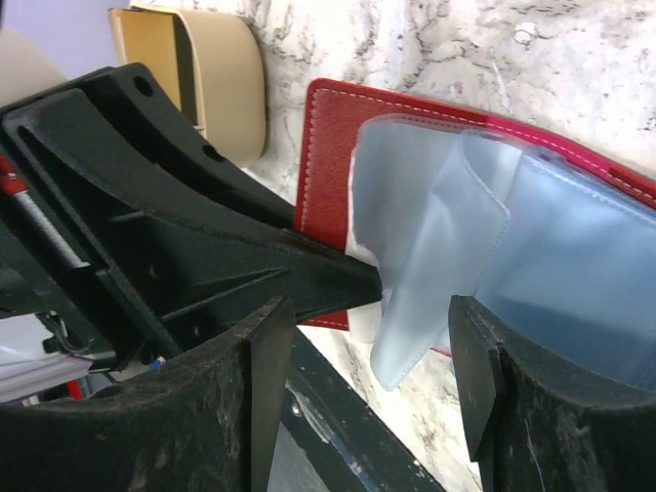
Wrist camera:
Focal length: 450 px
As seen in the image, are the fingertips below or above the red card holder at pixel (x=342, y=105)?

Below.

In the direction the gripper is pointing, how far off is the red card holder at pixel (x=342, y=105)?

Roughly 43 millimeters.

